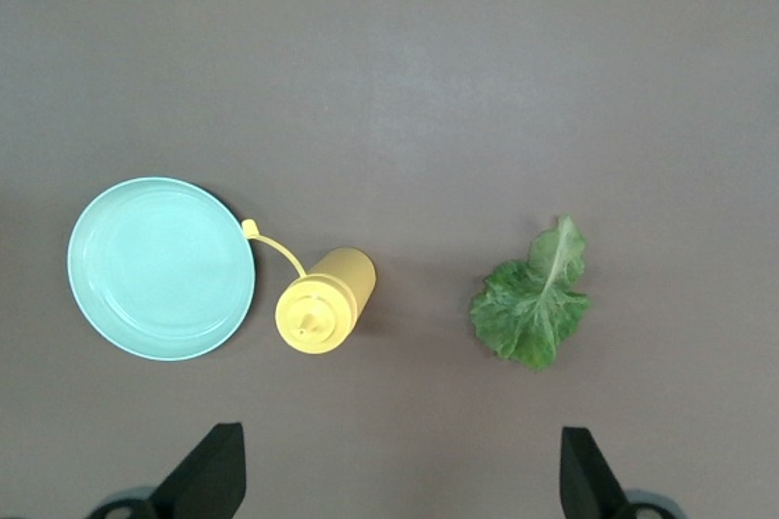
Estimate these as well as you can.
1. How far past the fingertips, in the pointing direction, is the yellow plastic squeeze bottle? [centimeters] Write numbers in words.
Twenty-six centimetres.
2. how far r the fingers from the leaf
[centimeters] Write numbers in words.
Forty-three centimetres.
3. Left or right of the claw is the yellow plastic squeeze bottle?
Left.
